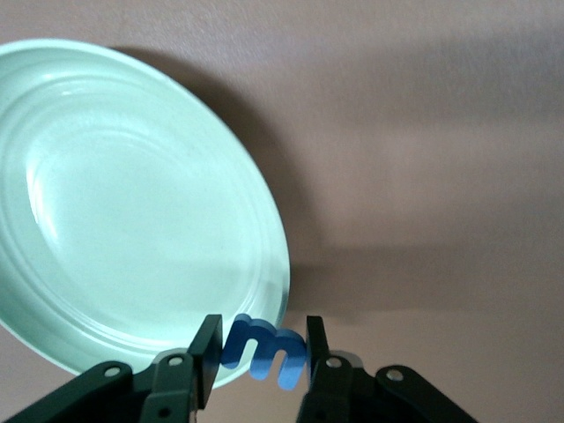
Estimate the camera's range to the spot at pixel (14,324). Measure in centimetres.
21.1 cm
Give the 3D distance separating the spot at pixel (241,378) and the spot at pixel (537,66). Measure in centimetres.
23.6 cm
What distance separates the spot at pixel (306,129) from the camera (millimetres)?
159 mm
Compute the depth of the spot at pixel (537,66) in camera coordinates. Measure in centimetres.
13.5 cm
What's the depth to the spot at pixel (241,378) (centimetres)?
23.3 cm
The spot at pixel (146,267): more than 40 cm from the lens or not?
No
